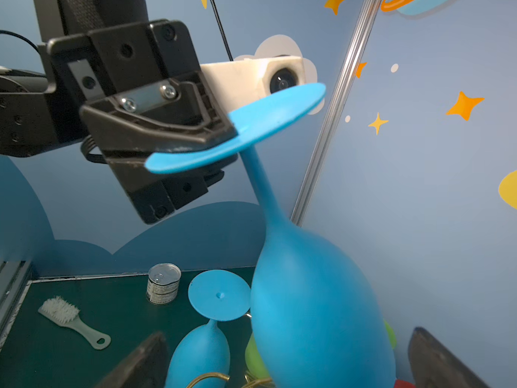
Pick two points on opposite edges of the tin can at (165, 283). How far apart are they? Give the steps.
Physical size ~ 7.3 cm
Edges: (147, 282), (178, 285)
Apparent size = sqrt((178 - 147)**2 + (285 - 282)**2) = 31 px
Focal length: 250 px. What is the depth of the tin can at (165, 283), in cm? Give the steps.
Depth = focal length * physical size / apparent size = 250 * 7.3 / 31 = 58.9 cm
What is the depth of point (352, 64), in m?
0.758
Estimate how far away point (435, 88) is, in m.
0.556
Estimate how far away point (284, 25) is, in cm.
65.4
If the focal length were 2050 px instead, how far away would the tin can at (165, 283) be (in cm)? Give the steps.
Depth = focal length * physical size / apparent size = 2050 * 7.3 / 31 = 482.7 cm
